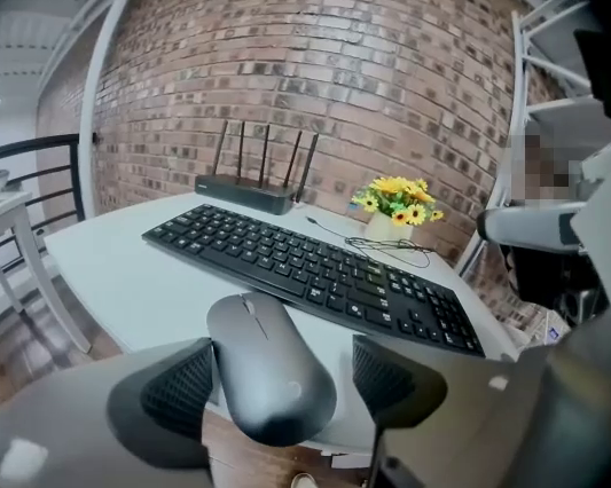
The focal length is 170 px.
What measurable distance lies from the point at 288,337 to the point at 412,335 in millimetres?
132

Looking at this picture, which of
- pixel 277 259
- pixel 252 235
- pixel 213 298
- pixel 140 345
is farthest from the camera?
pixel 252 235

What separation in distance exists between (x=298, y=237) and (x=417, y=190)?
0.322m

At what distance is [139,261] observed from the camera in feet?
0.441

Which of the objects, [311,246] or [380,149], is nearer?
[311,246]

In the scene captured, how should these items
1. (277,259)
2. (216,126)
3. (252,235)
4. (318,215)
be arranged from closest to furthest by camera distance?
(277,259)
(252,235)
(318,215)
(216,126)

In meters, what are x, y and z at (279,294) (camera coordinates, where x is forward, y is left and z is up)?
(0.145, 0.022, -0.044)

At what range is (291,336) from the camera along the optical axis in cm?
8.7

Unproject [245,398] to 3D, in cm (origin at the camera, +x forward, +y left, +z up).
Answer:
(5.5, 2.4, -6.6)

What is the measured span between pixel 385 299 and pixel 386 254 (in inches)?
8.77

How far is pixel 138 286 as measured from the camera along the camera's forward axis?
0.110 metres

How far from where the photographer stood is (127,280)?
110 mm

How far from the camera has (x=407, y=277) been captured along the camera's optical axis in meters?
0.229

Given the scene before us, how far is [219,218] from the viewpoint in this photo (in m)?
0.222

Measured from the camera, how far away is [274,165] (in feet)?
1.929

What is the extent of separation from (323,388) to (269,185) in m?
0.506

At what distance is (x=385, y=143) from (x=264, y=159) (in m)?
0.397

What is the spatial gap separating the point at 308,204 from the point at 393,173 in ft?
1.011

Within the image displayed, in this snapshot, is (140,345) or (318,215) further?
(318,215)

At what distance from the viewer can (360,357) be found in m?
0.075

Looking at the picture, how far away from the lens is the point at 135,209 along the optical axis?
227 millimetres

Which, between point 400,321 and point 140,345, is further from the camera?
point 400,321

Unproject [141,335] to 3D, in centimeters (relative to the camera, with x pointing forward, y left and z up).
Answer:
(8.0, 11.3, -6.4)
